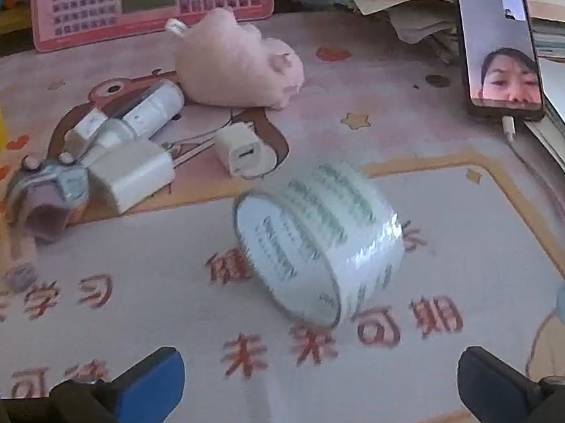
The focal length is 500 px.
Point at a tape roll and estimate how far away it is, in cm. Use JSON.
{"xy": [317, 233], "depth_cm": 21.6}
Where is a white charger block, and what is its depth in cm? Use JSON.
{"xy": [137, 167], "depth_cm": 32.8}
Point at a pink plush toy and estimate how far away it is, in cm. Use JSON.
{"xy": [225, 63], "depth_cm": 38.9}
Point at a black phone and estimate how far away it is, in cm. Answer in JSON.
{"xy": [497, 51], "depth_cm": 41.7}
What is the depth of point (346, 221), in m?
0.223
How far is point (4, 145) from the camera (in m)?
0.397
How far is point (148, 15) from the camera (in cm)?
56.0
